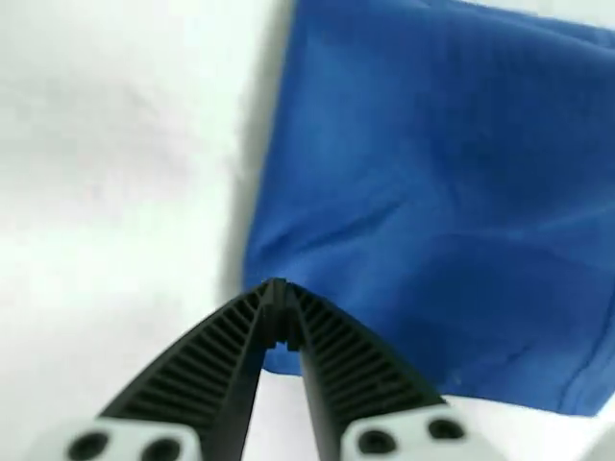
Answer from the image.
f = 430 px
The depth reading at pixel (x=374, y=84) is 16.3 centimetres.
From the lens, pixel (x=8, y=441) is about 18.2 centimetres away.
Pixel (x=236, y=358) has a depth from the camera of 9.6 centimetres.
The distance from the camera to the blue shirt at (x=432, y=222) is 17.6 centimetres.
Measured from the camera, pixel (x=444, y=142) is 17.0 centimetres away.
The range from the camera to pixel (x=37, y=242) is 16.6 centimetres.
